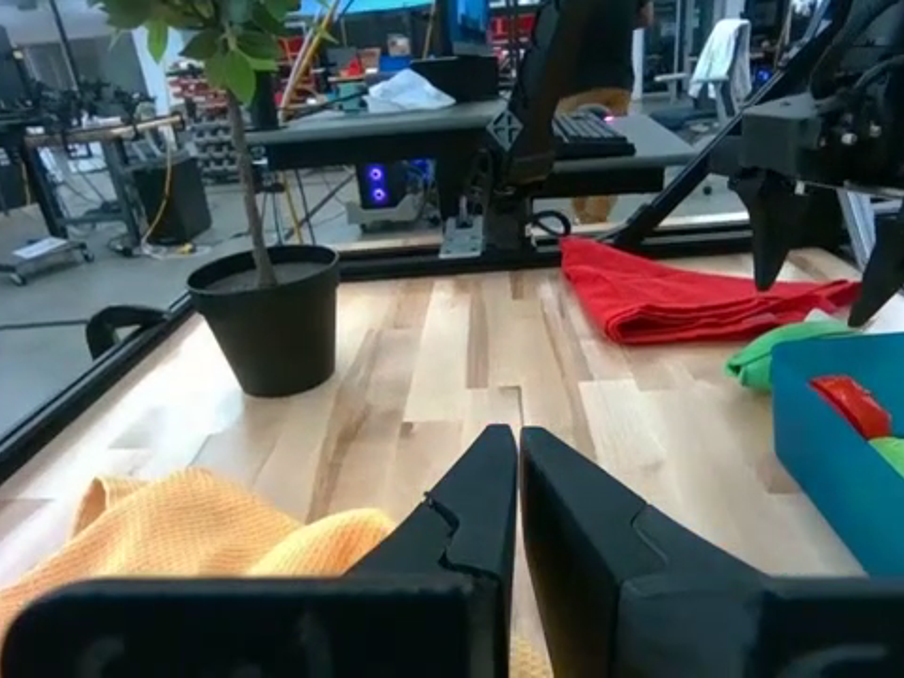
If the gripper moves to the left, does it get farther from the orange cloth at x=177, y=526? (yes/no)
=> no
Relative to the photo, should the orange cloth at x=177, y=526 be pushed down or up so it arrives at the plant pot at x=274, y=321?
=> up
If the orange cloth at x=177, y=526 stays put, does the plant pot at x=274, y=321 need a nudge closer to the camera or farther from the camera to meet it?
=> closer
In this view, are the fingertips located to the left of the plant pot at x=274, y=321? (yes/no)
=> no
